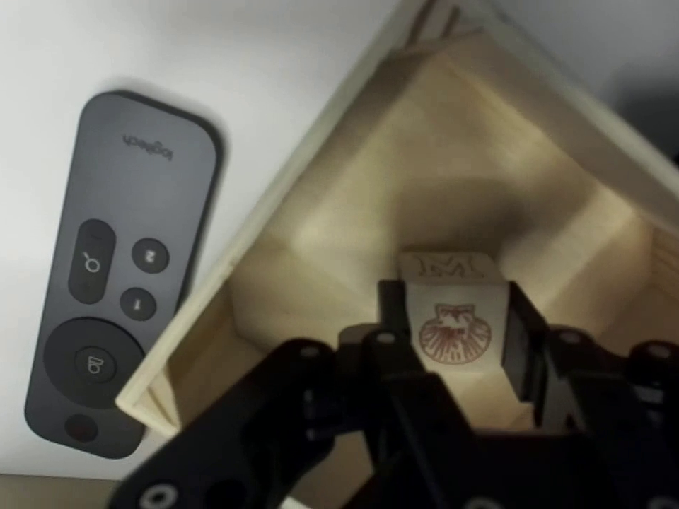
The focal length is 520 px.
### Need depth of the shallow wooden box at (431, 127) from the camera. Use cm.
17.0

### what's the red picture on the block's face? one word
Shell

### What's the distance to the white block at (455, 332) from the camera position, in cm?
15.4

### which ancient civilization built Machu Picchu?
The Inca built Machu Picchu.

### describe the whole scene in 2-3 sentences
The view looks down on a pale wooden box sitting at an angle on a white surface, with a grey Logitech remote to its left. A black gripper reaches in from the bottom of the frame, with its fingers on either side of a small light-coloured block. The block has a printed picture on one face and a letter on another.

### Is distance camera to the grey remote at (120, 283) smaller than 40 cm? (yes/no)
yes

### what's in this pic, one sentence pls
A black robotic gripper is at a small block inside a light wooden box, with a grey remote lying on the white surface beside it.

